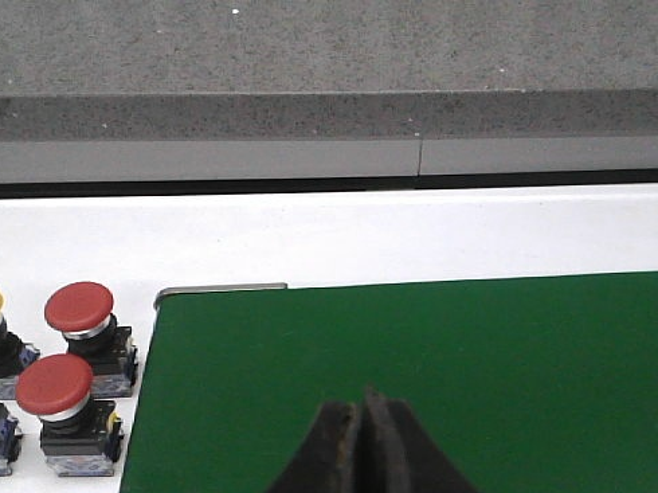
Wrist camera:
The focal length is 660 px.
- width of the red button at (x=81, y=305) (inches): 1.4
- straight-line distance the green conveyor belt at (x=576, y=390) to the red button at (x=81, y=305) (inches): 11.0
